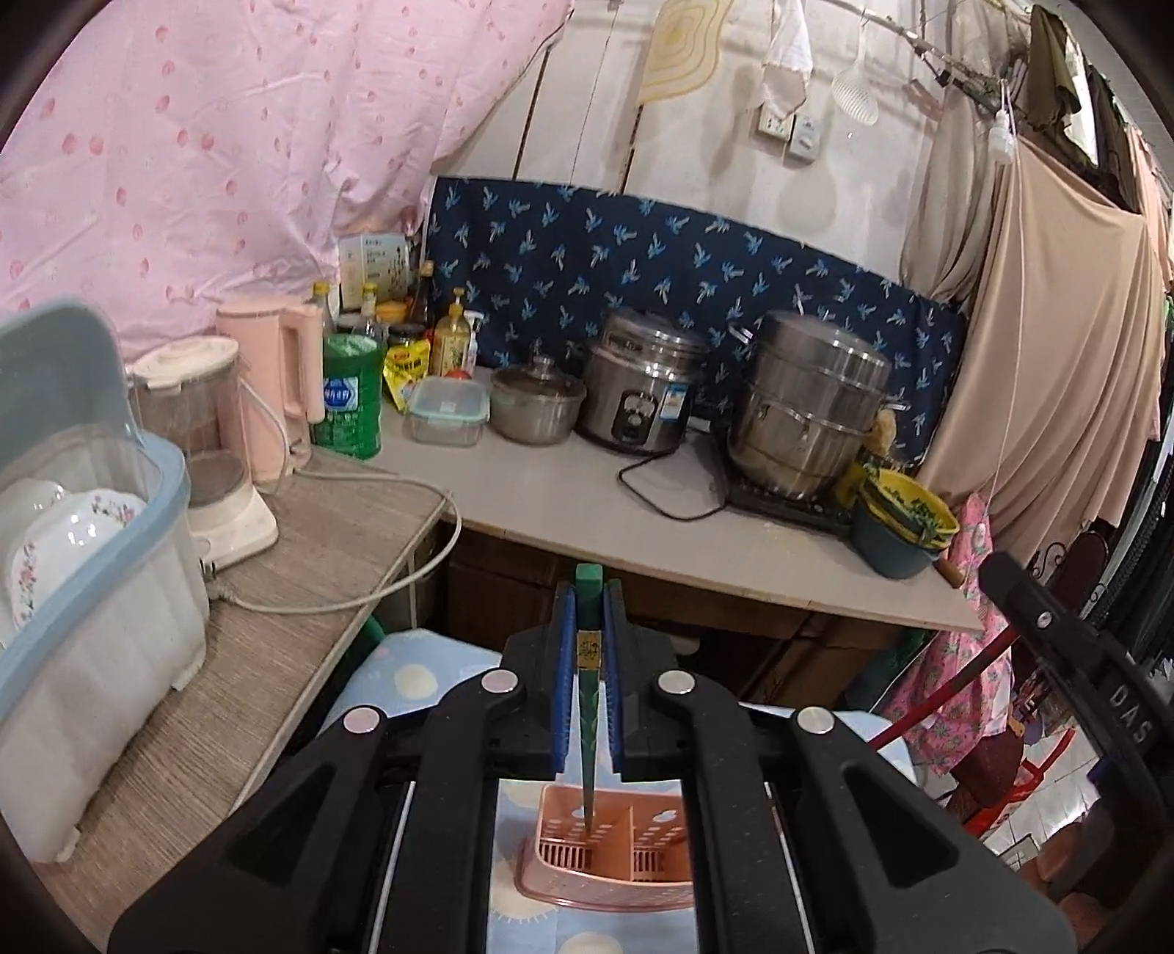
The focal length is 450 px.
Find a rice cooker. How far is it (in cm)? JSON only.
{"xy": [642, 390], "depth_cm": 82.8}
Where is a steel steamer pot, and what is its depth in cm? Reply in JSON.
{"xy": [807, 404], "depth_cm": 71.1}
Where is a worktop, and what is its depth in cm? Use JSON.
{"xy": [599, 508], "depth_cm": 72.2}
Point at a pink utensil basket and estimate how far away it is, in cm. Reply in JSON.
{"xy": [624, 859], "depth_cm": 21.9}
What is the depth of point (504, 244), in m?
1.00
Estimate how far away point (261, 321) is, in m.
0.42
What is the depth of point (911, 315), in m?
0.89
